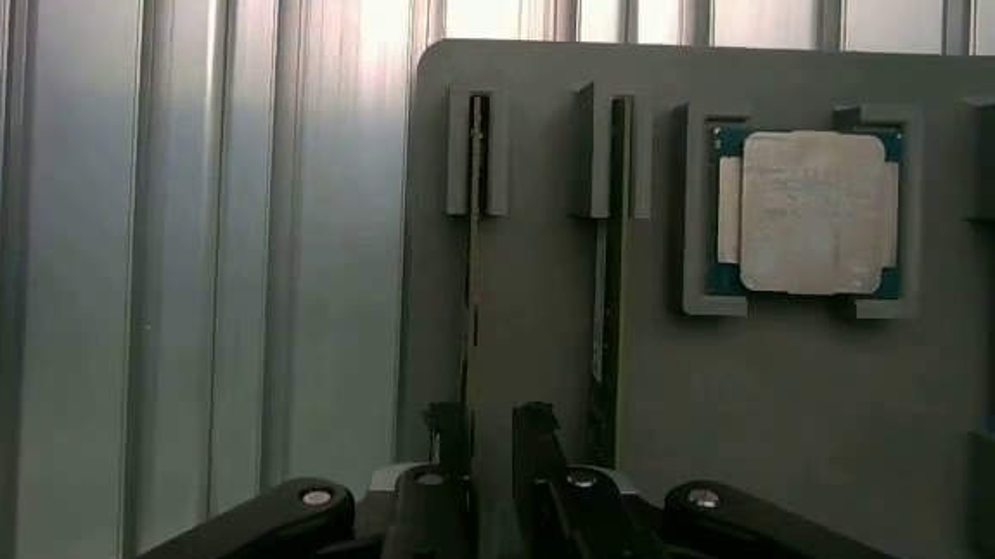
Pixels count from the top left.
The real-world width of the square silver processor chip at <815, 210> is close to 4cm.
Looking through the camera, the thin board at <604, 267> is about 18cm away.
